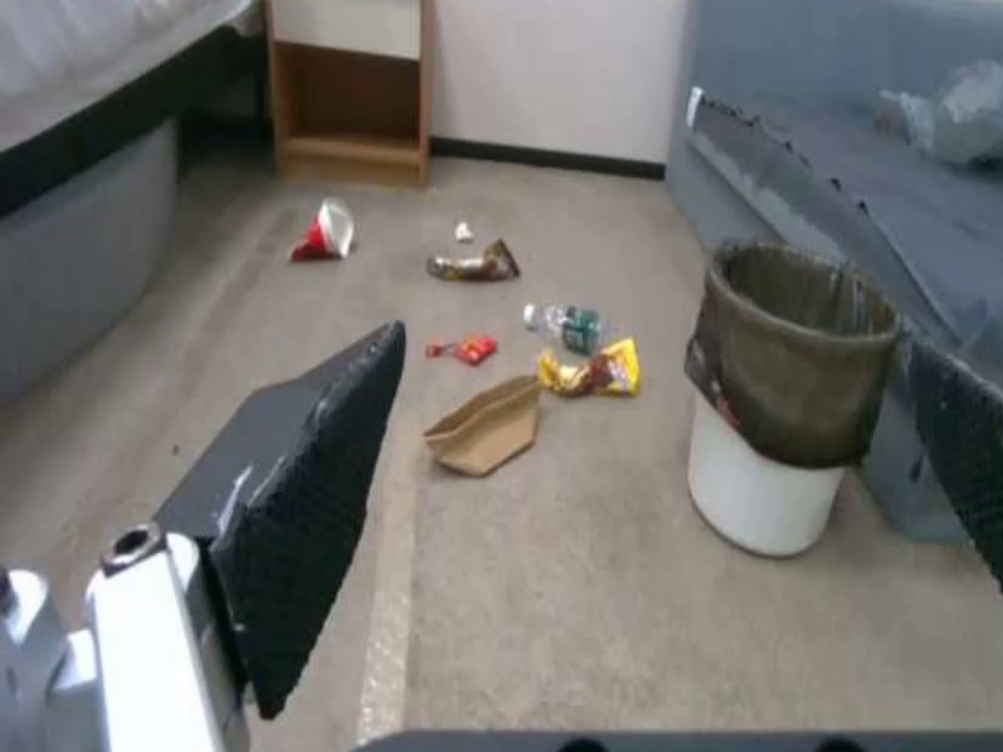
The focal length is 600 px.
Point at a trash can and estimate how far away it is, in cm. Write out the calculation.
Pixel: (795, 340)
Opposite edges: (690, 378), (874, 424)
Size in pixels = √((874 - 690)² + (424 - 378)²) = 190 px
True size ≈ 22.1 cm
Depth = focal length × true size / size in pixels = 600 × 22.1 / 190 = 69.8 cm
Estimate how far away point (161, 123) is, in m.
1.07
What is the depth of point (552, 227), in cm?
157.2
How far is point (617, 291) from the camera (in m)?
1.33
